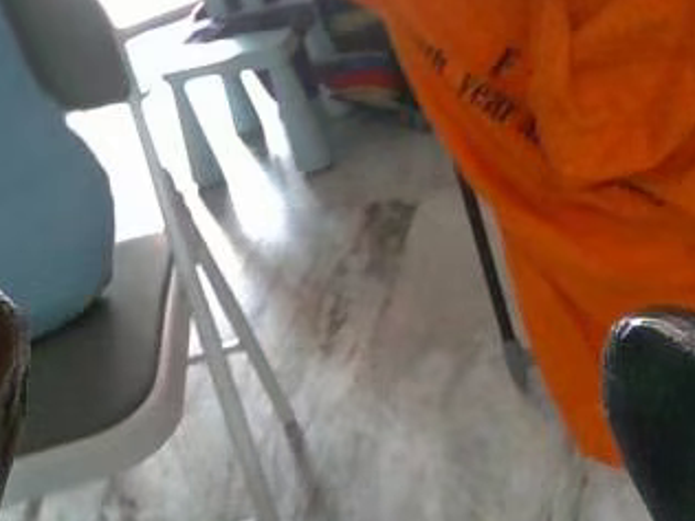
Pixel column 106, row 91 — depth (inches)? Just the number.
34.9

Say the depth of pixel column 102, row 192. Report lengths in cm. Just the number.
88.6

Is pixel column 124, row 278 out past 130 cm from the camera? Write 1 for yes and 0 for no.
0

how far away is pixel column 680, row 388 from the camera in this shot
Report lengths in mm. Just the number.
90

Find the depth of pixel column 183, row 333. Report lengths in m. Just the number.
0.879

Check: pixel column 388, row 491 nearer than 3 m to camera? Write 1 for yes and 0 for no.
1

